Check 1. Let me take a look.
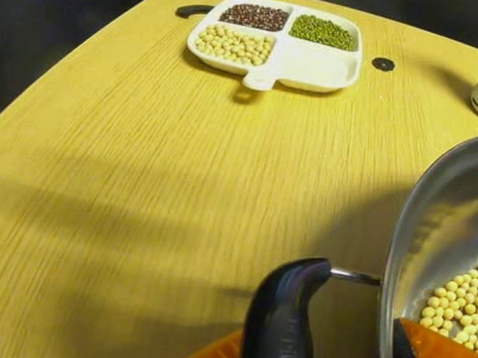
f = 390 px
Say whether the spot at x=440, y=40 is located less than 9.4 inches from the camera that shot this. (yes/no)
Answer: No
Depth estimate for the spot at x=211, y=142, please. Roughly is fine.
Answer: 10 inches
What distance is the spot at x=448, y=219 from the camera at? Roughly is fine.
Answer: 7 inches
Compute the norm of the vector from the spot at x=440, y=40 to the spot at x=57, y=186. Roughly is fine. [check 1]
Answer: 20 inches
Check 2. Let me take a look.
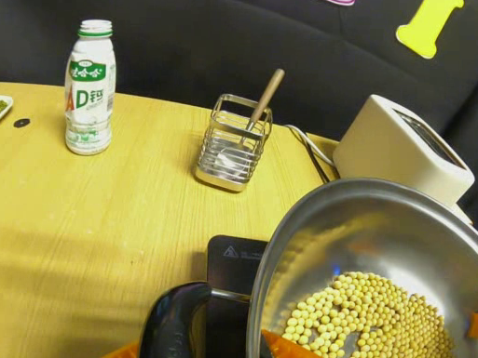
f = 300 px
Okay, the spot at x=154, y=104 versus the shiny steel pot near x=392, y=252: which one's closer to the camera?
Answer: The shiny steel pot near x=392, y=252
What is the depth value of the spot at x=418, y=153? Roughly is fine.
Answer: 13 inches
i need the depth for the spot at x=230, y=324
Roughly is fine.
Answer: 7 inches
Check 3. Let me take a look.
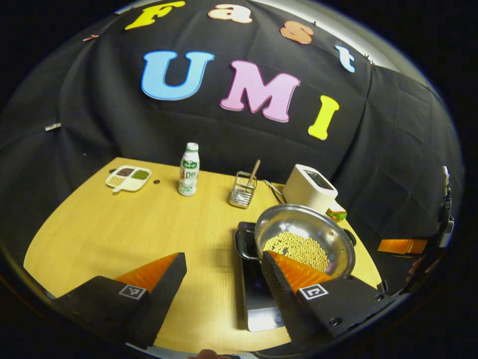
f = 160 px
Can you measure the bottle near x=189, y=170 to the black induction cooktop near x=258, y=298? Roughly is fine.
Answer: 17 inches
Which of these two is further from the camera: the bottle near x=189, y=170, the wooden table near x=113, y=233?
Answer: The bottle
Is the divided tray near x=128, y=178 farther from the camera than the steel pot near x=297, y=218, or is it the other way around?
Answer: The divided tray
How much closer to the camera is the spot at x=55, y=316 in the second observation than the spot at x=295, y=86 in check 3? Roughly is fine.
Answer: 18 inches
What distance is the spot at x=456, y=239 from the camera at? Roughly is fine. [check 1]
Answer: 7 inches
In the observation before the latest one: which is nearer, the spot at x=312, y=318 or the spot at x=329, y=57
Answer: The spot at x=312, y=318
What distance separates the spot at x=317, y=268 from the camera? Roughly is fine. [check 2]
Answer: 8 inches
